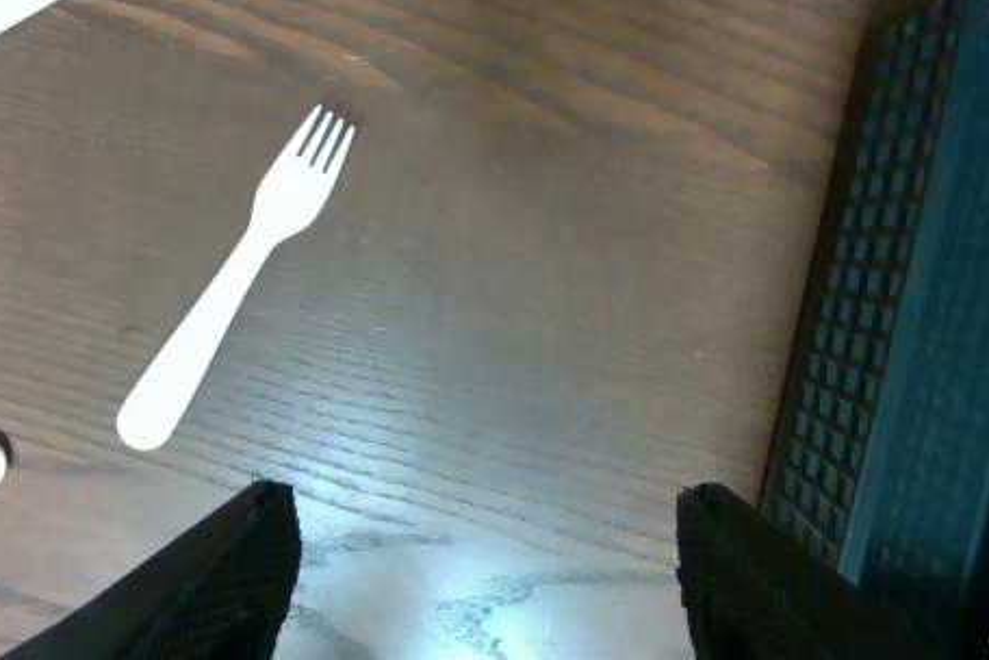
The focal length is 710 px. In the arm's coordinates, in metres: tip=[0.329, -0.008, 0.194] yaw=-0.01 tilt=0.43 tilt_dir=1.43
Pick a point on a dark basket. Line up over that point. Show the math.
Dark basket: at (966, 472)
Going straight down, the gripper lands at: (446, 335)
Error right in the image ≈ 0.230 m
Error up in the image ≈ -0.060 m
Image right, in the arm's axes = (cos(yaw), sin(yaw)) = (cos(-0.01), sin(-0.01)) = (1.000, -0.010)
Image up, in the arm's axes = (-sin(yaw), cos(yaw)) = (0.010, 1.000)
Move = error right × image right + error up × image up = 0.230 × (1.000, -0.010) + (-0.060) × (0.010, 1.000) = (0.229, -0.062) m
Goal = tip + move = (0.329, -0.008) + (0.229, -0.062) = (0.558, -0.070) m
Length of the move = √(0.229² + (-0.062)²) = 0.237 m
Lined up before moving (within 0.02 m)? 0.237 ≥ 0.02, so no
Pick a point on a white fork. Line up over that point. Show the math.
White fork: at (291, 194)
Going straight down, the gripper lands at: (446, 335)
Error right in the image ≈ -0.064 m
Error up in the image ≈ 0.058 m
Image right, in the arm's axes = (cos(yaw), sin(yaw)) = (cos(-0.01), sin(-0.01)) = (1.000, -0.010)
Image up, in the arm's axes = (-sin(yaw), cos(yaw)) = (0.010, 1.000)
Move = error right × image right + error up × image up = -0.064 × (1.000, -0.010) + 0.058 × (0.010, 1.000) = (-0.063, 0.059) m
Goal = tip + move = (0.329, -0.008) + (-0.063, 0.059) = (0.266, 0.051) m
Length of the move = √((-0.063)² + 0.059²) = 0.086 m
Lined up before moving (within 0.02 m)? 0.086 ≥ 0.02, so no
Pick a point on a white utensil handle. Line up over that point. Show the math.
White utensil handle: at (161, 396)
Going straight down, the gripper lands at: (446, 335)
Error right in the image ≈ -0.119 m
Error up in the image ≈ -0.026 m
Image right, in the arm's axes = (cos(yaw), sin(yaw)) = (cos(-0.01), sin(-0.01)) = (1.000, -0.010)
Image up, in the arm's axes = (-sin(yaw), cos(yaw)) = (0.010, 1.000)
Move = error right × image right + error up × image up = -0.119 × (1.000, -0.010) + (-0.026) × (0.010, 1.000) = (-0.119, -0.025) m
Goal = tip + move = (0.329, -0.008) + (-0.119, -0.025) = (0.210, -0.033) m
Length of the move = √((-0.119)² + (-0.025)²) = 0.122 m
Lined up before moving (within 0.02 m)? 0.122 ≥ 0.02, so no
